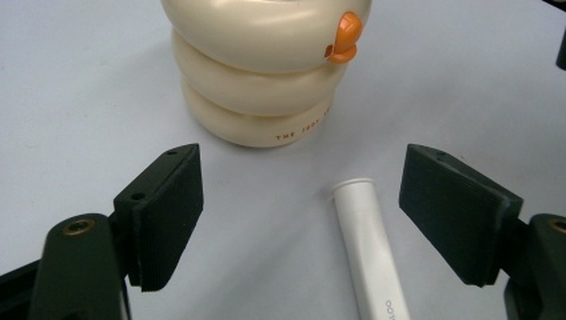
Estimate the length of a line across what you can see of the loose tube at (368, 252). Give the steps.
Physical size ≈ 2.2 cm
Opposite edges: (349, 258), (390, 246)
Size in the image = sqrt((390 - 349)^2 + (258 - 246)^2) = 43 px
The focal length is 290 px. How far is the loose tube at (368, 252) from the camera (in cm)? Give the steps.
Depth = focal length * physical size / size in the image = 290 * 2.2 / 43 = 14.8 cm
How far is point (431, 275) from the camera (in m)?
0.168
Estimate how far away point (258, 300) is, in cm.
15.0
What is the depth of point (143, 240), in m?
0.069
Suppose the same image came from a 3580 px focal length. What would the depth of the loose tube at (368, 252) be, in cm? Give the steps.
Depth = focal length * physical size / size in the image = 3580 * 2.2 / 43 = 183.2 cm
